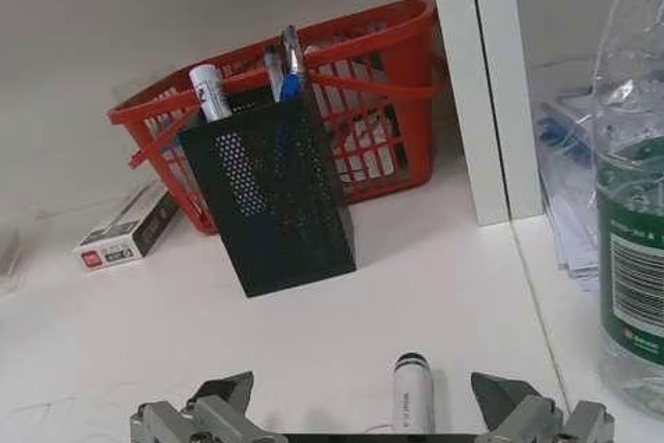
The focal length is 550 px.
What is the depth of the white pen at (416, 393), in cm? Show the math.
Physical size ~ 1.6 cm
Edge pixels: (393, 393), (434, 393)
Size in pixels = 434 - 393 = 41 px
Depth = focal length * physical size / size in pixels = 550 * 1.6 / 41 = 21.5 cm
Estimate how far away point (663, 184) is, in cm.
14.0
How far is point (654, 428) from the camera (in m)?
0.181
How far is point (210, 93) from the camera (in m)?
0.332
